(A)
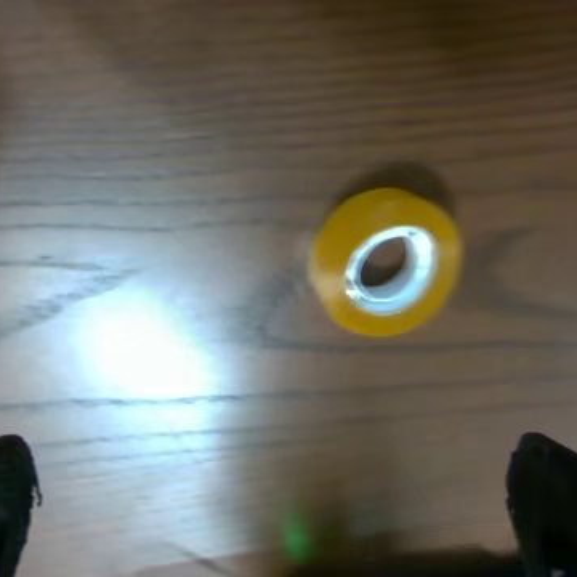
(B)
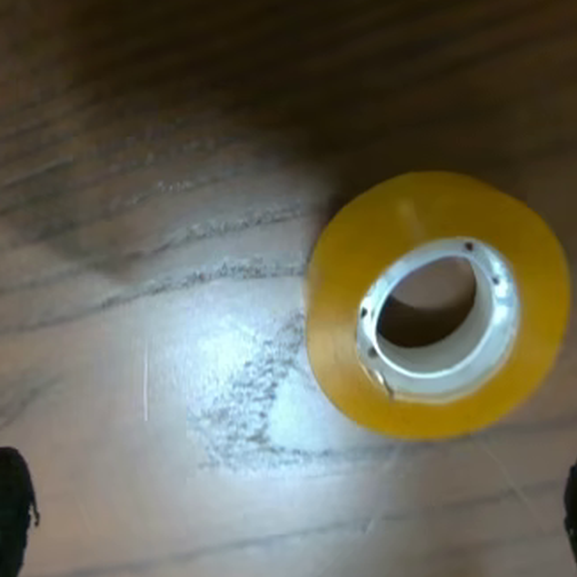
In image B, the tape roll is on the right.
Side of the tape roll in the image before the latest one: right.
